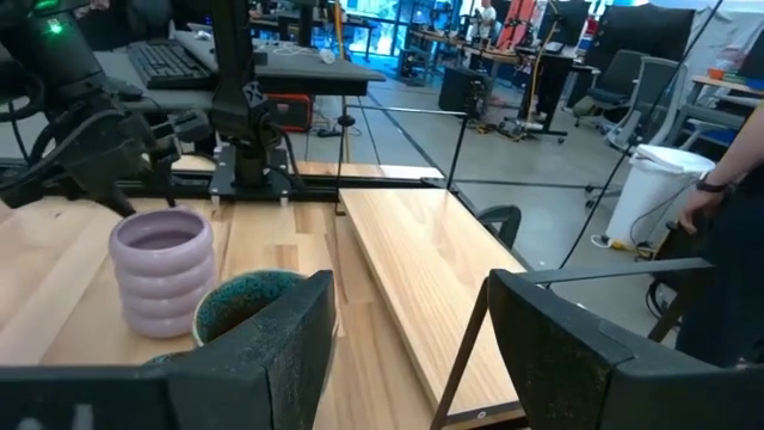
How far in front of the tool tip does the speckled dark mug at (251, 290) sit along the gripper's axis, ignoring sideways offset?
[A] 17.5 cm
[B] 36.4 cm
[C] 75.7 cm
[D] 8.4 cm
A
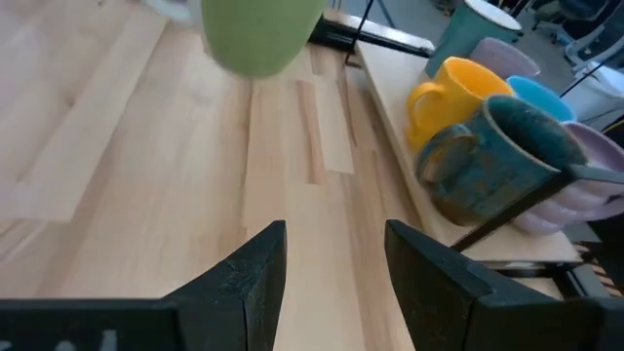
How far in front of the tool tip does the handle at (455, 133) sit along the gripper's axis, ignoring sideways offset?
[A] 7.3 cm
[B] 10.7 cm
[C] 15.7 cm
C
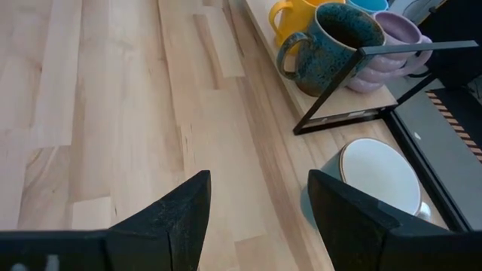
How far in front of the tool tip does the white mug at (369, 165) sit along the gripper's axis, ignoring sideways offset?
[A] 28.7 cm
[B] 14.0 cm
B
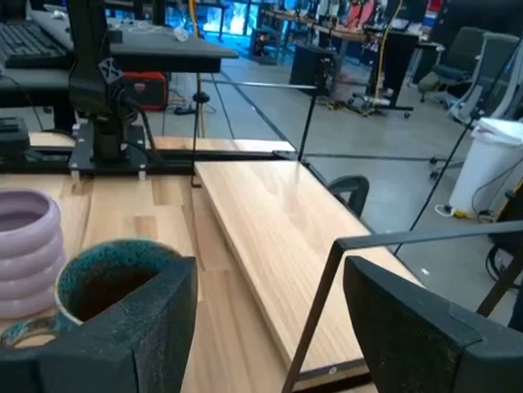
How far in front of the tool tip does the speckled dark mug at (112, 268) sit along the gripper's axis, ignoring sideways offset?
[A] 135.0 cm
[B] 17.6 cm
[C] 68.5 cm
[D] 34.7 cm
B
